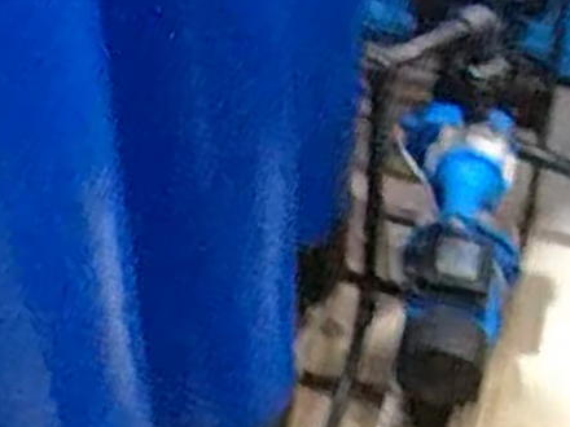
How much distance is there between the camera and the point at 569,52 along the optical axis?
5.732 feet

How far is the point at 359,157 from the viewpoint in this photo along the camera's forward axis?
5.696 feet

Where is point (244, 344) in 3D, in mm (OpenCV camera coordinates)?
(-47, 152, 1168)

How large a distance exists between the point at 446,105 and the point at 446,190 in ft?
0.389

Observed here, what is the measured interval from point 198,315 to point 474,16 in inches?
19.34

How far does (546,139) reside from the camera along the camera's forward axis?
159.4cm

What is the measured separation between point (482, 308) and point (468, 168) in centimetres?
18.8

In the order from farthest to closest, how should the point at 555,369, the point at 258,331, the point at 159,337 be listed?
the point at 555,369, the point at 258,331, the point at 159,337

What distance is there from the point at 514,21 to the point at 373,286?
0.481 m

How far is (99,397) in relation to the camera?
73.1cm

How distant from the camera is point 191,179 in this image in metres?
0.969

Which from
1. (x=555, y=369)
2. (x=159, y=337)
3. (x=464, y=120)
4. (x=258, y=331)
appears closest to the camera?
(x=159, y=337)

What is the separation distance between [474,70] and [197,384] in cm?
56.3

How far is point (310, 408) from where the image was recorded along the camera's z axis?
1.545 meters

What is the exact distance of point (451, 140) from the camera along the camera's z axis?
4.621 ft

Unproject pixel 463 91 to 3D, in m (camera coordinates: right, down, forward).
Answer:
(0.246, -0.170, 1.413)

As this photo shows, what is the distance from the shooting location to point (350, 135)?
174.9cm

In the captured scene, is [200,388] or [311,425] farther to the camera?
[311,425]

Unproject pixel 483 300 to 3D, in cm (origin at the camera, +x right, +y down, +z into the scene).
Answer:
(25.2, 11.1, 129.7)

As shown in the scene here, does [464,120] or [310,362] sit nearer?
[464,120]

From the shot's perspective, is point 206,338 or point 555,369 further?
point 555,369

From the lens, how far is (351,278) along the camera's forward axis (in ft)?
5.681

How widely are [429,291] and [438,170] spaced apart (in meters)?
0.170
